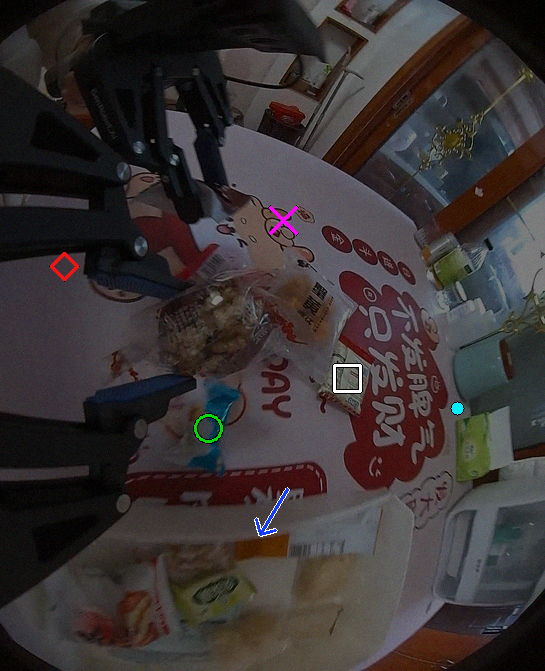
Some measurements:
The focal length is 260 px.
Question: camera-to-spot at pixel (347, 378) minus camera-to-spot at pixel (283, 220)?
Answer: -7.6 cm

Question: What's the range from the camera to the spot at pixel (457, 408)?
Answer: 39.7 cm

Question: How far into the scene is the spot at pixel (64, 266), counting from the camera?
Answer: 19.6 cm

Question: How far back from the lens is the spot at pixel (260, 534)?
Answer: 11.2 cm

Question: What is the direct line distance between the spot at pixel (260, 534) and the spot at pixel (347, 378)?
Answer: 19.8 cm

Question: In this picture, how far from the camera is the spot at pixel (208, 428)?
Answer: 18.2 cm

